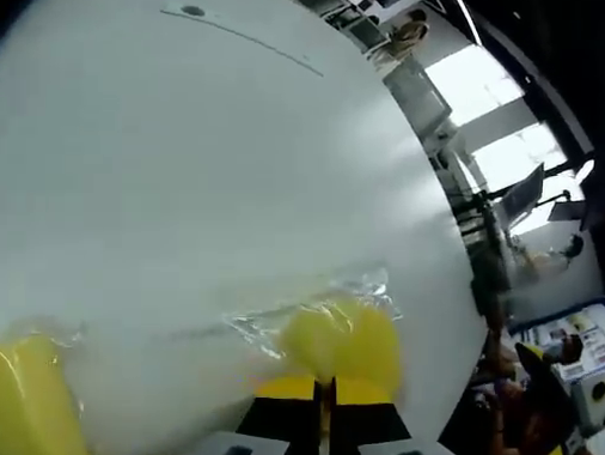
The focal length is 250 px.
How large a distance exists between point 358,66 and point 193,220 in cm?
70.8

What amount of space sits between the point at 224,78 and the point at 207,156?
10.6 cm

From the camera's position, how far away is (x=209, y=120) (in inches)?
6.91

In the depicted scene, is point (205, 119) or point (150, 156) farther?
point (205, 119)

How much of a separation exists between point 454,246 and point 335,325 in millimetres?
517

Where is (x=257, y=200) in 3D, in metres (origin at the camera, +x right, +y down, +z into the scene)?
(-0.032, -0.019, 0.176)

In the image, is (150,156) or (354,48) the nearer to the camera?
(150,156)

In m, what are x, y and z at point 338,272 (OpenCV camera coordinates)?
(0.030, 0.036, 0.202)

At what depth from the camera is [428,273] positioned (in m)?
0.33

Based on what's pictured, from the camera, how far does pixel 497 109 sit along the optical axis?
2966 millimetres

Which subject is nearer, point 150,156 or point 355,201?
point 150,156

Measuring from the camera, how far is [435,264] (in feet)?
1.20

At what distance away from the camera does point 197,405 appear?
0.09 meters

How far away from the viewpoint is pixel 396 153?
448mm

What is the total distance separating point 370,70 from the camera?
727mm

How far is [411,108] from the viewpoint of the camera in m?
1.12

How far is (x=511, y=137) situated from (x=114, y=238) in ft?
15.22
